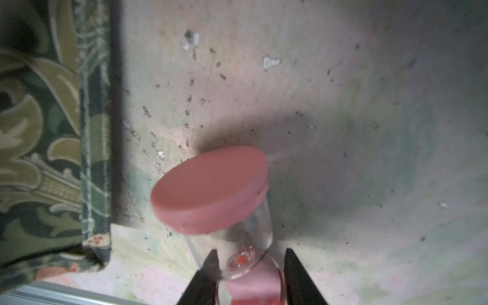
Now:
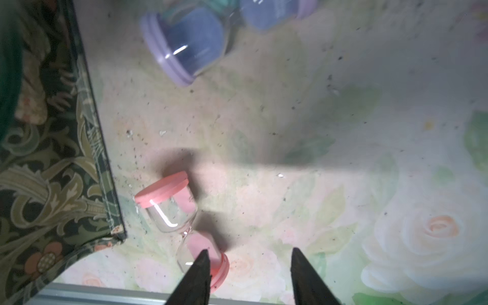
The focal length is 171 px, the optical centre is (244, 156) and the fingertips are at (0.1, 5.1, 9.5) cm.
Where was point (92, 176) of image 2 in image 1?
[69, 115]
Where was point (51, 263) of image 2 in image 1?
out of view
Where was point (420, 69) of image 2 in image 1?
out of view
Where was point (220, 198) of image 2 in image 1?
[323, 215]
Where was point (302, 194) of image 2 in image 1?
[454, 238]
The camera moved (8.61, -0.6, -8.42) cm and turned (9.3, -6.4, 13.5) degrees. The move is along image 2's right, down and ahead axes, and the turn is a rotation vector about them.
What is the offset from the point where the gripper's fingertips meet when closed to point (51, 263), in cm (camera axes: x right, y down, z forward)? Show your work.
In image 1: out of view, so can't triangulate
Estimated depth ≈ 13.9 cm
Right of the camera ≈ -15.7 cm
Down from the camera ≈ 8.1 cm
From the fingertips = (right, down, depth) - fingertips = (-15.7, 8.1, 13.9) - (0.1, 5.1, 9.5) = (-15.8, 3.0, 4.4) cm
Would the fingertips close on that exact spot? no
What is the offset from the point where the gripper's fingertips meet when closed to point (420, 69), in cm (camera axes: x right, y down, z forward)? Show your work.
In image 1: out of view, so can't triangulate
Estimated depth ≈ 13.0 cm
Right of the camera ≈ 13.4 cm
Down from the camera ≈ -6.2 cm
From the fingertips = (right, down, depth) - fingertips = (13.4, -6.2, 13.0) - (0.1, 5.1, 9.5) = (13.3, -11.3, 3.5) cm
Would the fingertips close on that exact spot? no
